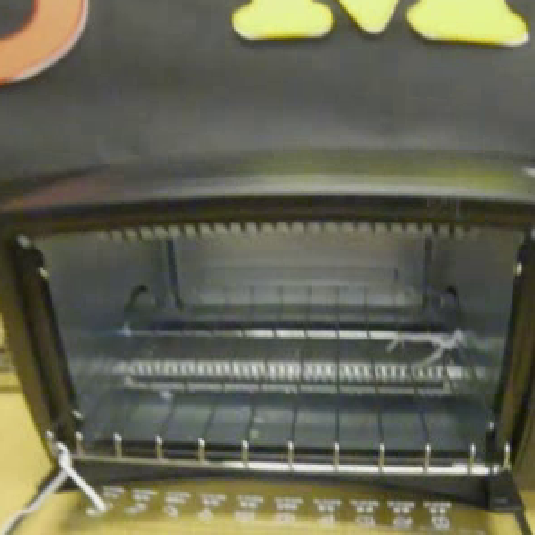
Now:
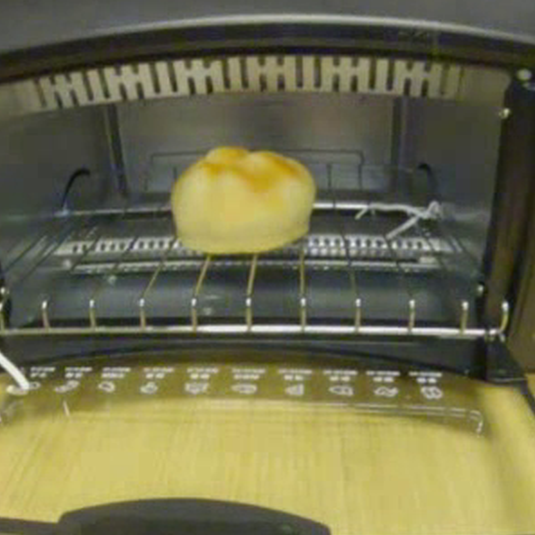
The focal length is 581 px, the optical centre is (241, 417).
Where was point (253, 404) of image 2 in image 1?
[291, 521]
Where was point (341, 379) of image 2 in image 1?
[366, 508]
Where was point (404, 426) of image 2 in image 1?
out of view
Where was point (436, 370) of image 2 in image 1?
[447, 500]
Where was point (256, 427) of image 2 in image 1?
out of view
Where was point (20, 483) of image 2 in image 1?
out of view
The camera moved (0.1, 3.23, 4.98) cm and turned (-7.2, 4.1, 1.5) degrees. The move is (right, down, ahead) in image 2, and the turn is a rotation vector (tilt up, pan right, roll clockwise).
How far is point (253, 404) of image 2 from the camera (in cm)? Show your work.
In image 1: (291, 521)
Lens distortion: too large to triangulate
Depth: about 27.7 cm
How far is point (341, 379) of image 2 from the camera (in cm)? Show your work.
In image 1: (366, 508)
Lens distortion: too large to triangulate
Depth: about 29.1 cm
